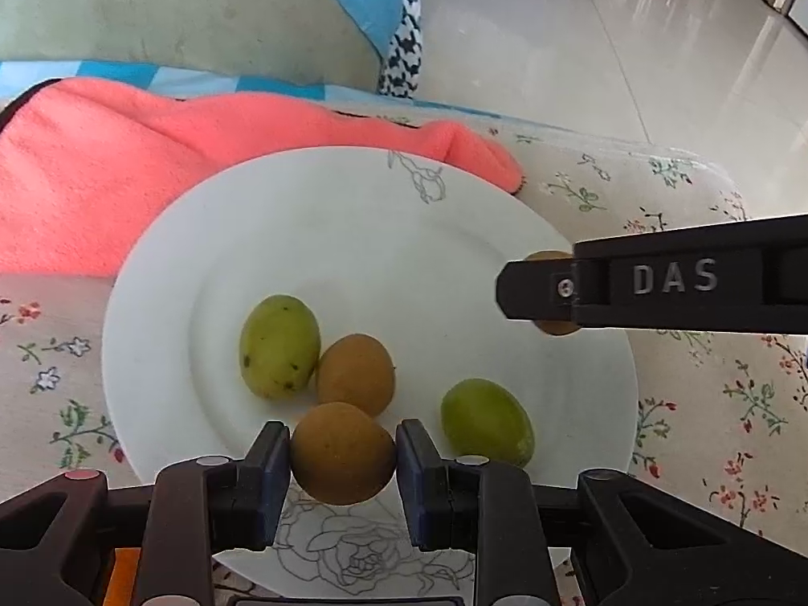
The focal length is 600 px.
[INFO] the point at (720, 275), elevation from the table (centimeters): 14
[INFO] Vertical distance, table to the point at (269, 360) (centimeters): 3
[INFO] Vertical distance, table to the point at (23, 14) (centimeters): 2
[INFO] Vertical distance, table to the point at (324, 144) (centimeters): 2
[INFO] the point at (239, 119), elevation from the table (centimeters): 2
